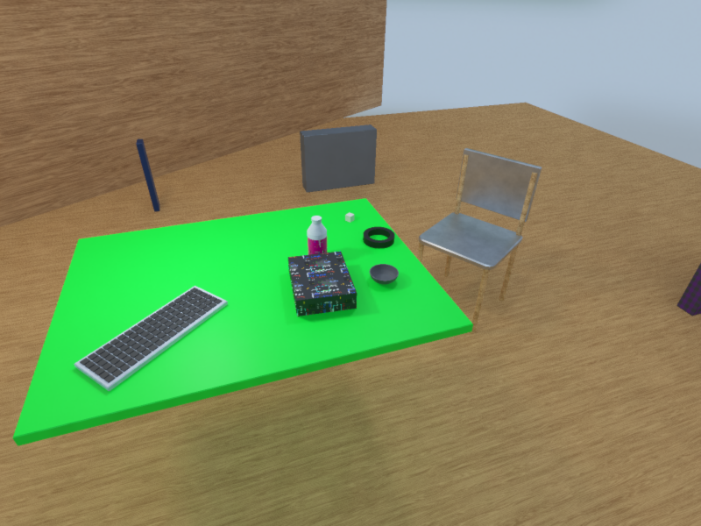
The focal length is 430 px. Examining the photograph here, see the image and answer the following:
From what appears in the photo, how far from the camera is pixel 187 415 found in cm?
192.8

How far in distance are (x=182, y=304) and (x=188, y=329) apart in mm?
102

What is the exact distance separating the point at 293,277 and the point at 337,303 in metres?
0.153

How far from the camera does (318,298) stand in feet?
3.762

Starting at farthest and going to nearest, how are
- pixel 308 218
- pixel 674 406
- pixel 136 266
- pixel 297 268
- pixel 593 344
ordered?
pixel 593 344 → pixel 674 406 → pixel 308 218 → pixel 136 266 → pixel 297 268

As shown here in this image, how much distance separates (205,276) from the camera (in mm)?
1312

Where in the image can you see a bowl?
[384, 273]

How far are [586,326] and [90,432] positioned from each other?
254.5 centimetres

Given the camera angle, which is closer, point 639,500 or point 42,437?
point 42,437

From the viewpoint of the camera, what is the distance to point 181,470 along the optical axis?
5.631 ft

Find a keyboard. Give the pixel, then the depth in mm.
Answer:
(149, 337), 1068 mm

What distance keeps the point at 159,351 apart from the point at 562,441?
1.678 meters

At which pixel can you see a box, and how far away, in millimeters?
(321, 283), 1196 millimeters

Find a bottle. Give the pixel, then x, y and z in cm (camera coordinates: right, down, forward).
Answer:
(316, 237), at (-10.3, -7.9, 132.0)

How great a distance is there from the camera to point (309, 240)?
1.337 metres

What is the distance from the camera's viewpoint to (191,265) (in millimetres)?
1361

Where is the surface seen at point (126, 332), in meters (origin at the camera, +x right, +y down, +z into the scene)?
(-0.561, 0.175, 1.083)

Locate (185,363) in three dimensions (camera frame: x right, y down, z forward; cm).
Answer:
(-39.1, 23.8, 102.4)

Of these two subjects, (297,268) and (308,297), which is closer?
(308,297)

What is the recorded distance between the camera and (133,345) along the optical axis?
104.5cm

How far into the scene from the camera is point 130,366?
99.1 cm
